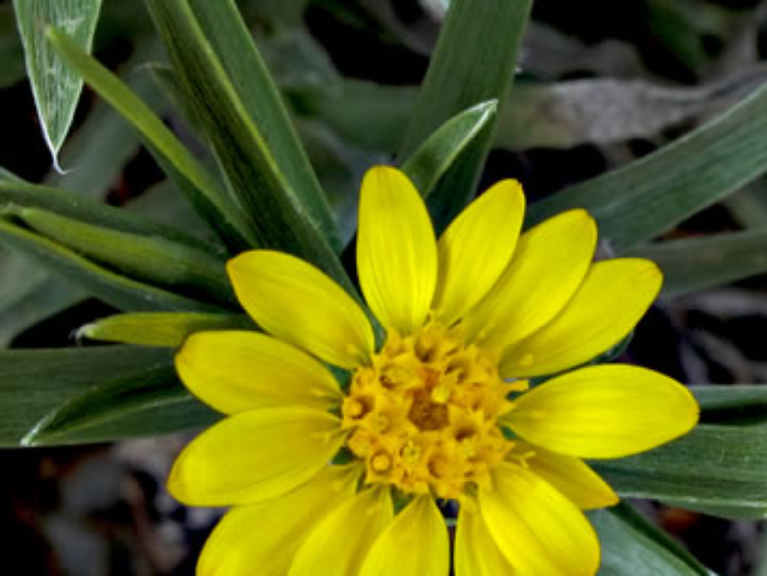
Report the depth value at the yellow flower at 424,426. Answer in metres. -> 0.121m or so.
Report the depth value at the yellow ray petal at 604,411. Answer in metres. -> 0.117m or so.
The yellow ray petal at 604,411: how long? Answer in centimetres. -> 1.4cm.
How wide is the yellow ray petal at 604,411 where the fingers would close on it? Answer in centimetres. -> I'd say 0.6cm.
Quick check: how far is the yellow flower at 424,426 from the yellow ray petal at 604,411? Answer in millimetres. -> Somewhere around 14mm.
